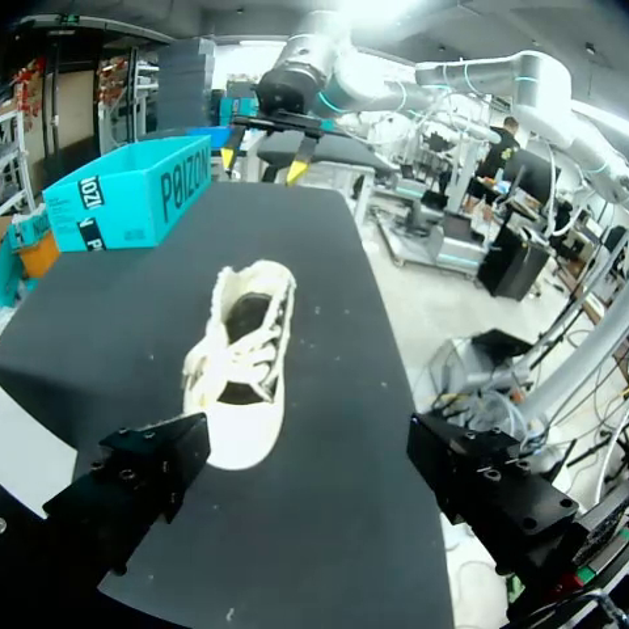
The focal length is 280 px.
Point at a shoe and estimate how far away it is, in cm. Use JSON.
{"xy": [235, 383], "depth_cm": 23.0}
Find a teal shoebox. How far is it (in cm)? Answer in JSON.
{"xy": [126, 197], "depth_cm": 37.2}
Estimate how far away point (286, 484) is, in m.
0.227
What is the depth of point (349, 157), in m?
1.354
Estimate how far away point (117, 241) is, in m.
0.426
